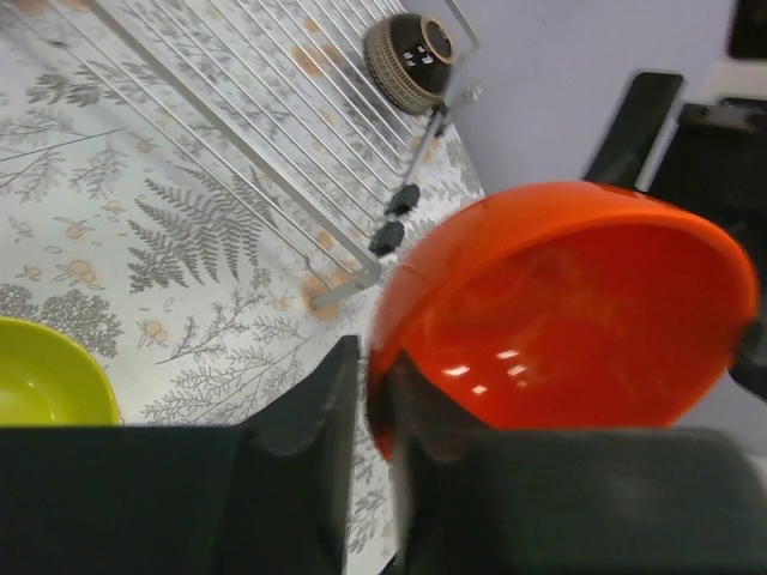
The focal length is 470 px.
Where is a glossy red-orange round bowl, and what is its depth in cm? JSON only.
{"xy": [566, 304], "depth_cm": 16.7}
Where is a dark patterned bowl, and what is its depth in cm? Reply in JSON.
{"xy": [409, 47], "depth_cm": 48.8}
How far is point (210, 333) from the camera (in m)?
0.351
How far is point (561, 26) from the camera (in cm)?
60.8
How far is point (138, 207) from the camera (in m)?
0.337
